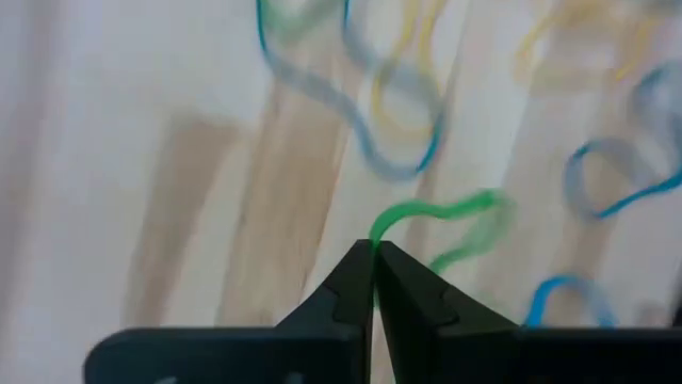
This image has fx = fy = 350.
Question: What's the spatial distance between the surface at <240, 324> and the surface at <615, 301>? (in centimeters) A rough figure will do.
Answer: Approx. 22 centimeters.

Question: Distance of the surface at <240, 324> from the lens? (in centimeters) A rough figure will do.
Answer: Approx. 18 centimeters.

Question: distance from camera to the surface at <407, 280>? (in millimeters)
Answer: Approx. 77 millimeters.

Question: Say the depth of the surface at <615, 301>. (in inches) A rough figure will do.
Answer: Approx. 8 inches.

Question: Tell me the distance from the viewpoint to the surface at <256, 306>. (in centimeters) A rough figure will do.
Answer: Approx. 18 centimeters.

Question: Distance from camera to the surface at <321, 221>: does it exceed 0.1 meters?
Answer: Yes.

